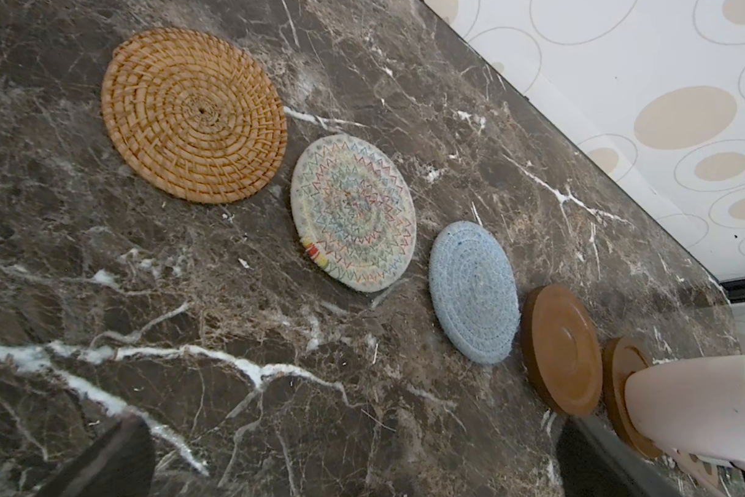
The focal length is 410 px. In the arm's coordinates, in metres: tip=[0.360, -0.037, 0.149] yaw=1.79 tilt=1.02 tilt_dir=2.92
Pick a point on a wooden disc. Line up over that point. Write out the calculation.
Wooden disc: pixel (620, 381)
Where the gripper would land: (187, 427)
Gap right in the picture ≈ 0.417 m
Gap up in the picture ≈ 0.027 m
Picture right, in the arm's axes = (cos(yaw), sin(yaw)) = (cos(1.79), sin(1.79)) = (-0.217, 0.976)
Picture up, in the arm's axes = (-sin(yaw), cos(yaw)) = (-0.976, -0.217)
Move = gap right × picture right + gap up × picture up = 0.417 × (-0.217, 0.976) + 0.027 × (-0.976, -0.217) = (-0.117, 0.401) m
Goal = tip + move = (0.360, -0.037) + (-0.117, 0.401) = (0.243, 0.364) m
Length of the move = √((-0.117)² + 0.401²) = 0.418 m
Lined up before moving (within 0.02 m)? 0.418 ≥ 0.02, so no
